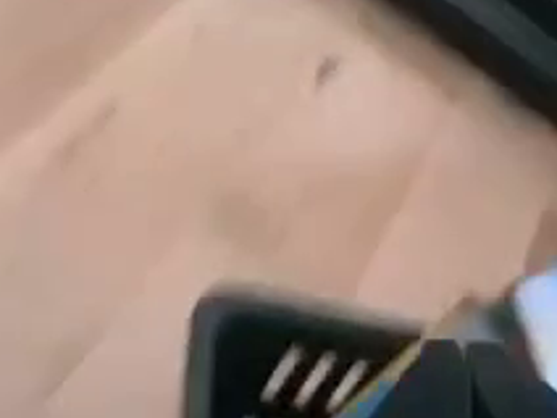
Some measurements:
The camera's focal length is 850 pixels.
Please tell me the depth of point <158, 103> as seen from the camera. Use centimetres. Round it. Roughly 25 cm from the viewpoint.
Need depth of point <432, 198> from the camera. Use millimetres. 275 mm from the camera.
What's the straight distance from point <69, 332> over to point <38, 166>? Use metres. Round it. It's about 0.05 m.
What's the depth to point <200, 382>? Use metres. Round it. Depth: 0.14 m.
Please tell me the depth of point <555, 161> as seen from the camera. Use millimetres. Maybe 317 mm.
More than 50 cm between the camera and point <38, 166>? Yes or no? no
